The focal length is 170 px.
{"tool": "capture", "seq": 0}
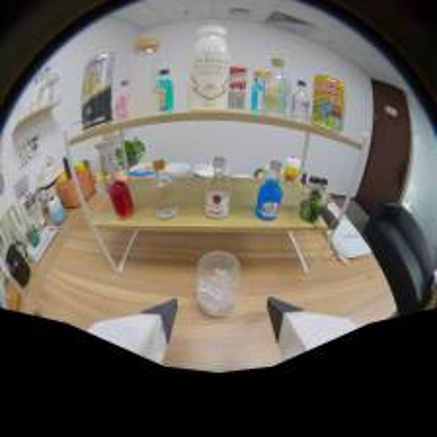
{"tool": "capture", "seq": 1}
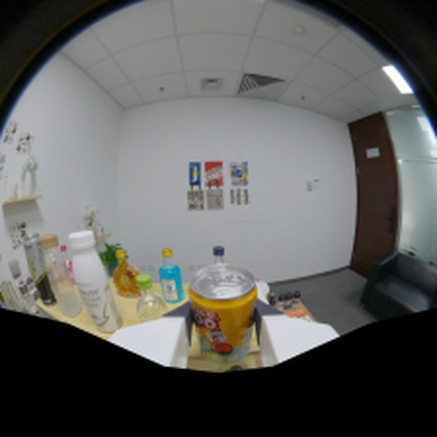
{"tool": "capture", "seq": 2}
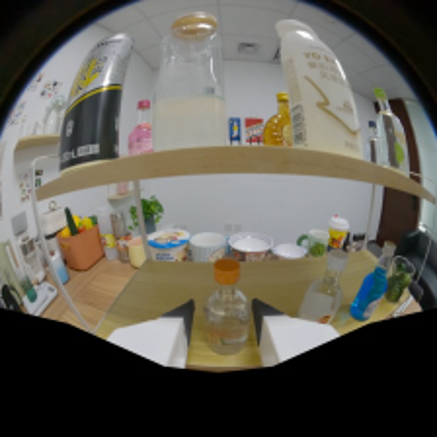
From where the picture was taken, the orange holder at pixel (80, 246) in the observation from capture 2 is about 45.7 cm away.
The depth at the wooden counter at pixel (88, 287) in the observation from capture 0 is 30.6 cm.
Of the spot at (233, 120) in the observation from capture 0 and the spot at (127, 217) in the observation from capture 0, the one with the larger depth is the spot at (127, 217) in the observation from capture 0.
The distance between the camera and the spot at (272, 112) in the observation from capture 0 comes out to 18.0 cm.
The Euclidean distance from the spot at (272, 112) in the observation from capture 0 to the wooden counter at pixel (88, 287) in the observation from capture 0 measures 51.7 cm.
